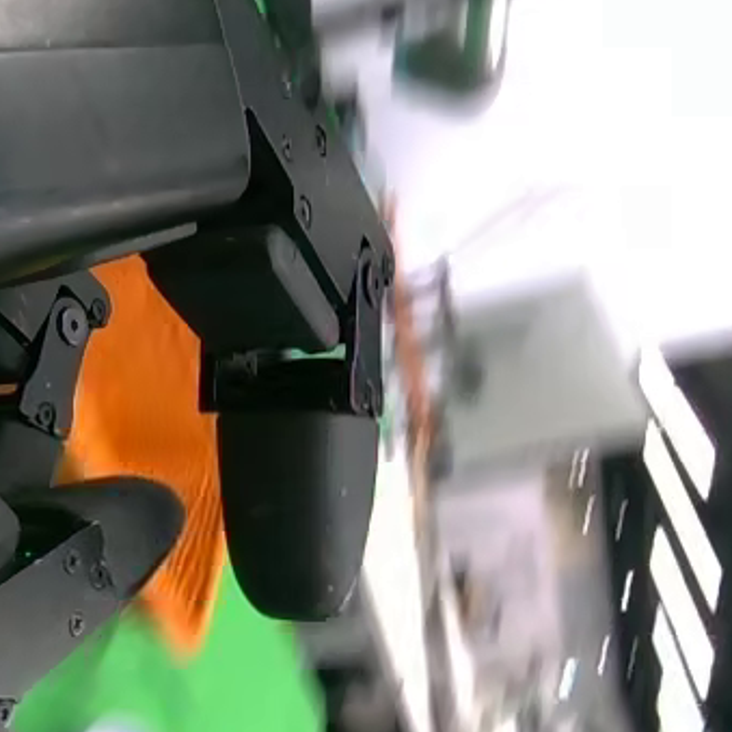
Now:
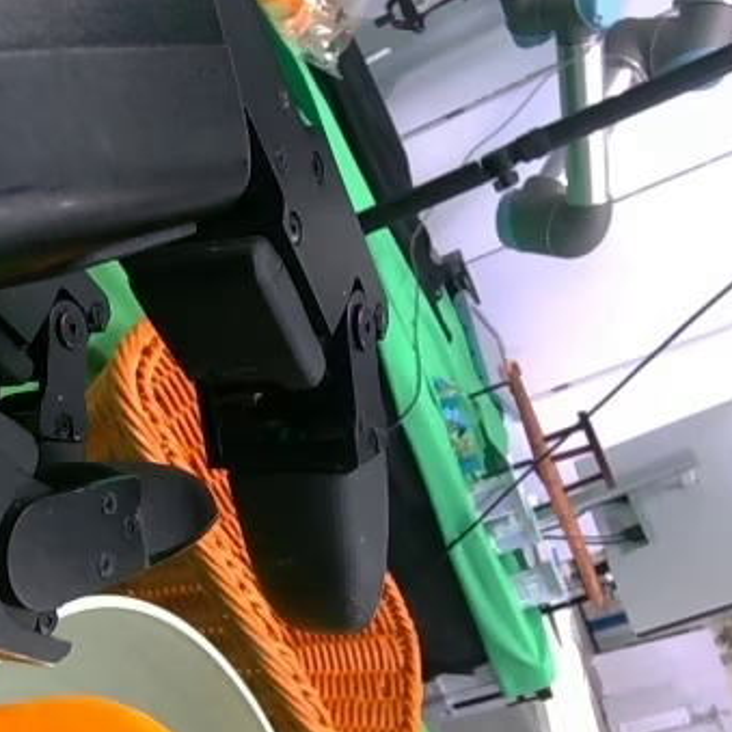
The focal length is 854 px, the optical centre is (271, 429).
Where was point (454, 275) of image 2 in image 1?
[342, 101]
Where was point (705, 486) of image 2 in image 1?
[543, 339]
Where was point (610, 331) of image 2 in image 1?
[486, 178]
